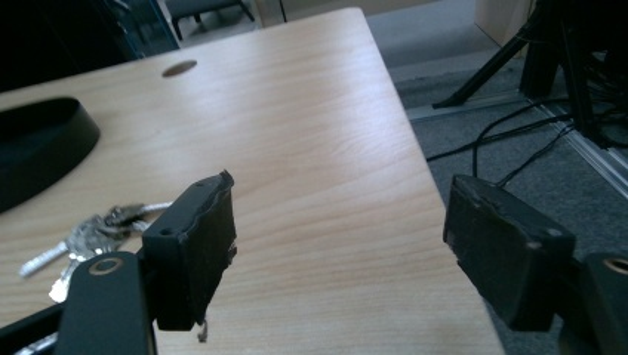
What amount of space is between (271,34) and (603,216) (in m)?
0.956

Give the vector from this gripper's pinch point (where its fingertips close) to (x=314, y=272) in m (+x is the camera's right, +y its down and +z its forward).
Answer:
(-0.008, 0.039, 0.040)

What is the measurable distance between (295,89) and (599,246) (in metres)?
0.902

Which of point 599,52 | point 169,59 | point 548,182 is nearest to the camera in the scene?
point 169,59

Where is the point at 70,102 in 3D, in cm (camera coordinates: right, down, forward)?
(-25.5, -7.8, 33.5)

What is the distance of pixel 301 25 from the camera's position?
0.442 metres

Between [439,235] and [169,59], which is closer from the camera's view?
[439,235]

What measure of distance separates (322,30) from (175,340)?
37.9 centimetres

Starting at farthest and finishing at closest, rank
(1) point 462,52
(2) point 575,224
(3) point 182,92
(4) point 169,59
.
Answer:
(1) point 462,52 → (2) point 575,224 → (4) point 169,59 → (3) point 182,92

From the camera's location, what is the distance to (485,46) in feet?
5.004

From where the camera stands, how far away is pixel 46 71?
1.192 metres

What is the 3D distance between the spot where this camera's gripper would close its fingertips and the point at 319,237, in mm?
61

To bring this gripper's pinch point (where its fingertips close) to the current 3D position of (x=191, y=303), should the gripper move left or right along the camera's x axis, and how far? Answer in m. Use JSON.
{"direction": "left", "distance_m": 0.036}

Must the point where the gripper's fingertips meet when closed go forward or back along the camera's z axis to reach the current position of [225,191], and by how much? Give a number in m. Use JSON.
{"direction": "back", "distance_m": 0.021}

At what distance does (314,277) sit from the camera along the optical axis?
0.494ft

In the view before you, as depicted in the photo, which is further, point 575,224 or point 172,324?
point 575,224

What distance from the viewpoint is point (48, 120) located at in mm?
361

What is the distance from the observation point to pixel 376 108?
24.6cm

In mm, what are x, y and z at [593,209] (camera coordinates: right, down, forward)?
(752, 87, 859)

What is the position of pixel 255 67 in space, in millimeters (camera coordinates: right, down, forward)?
(-66, -125, 365)

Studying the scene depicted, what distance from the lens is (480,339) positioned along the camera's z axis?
0.117 m

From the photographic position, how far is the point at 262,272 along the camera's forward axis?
159 mm

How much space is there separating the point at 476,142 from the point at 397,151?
3.501ft

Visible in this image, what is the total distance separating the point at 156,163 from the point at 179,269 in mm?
217

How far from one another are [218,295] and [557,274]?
136 millimetres

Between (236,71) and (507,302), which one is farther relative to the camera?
(236,71)

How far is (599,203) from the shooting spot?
867mm
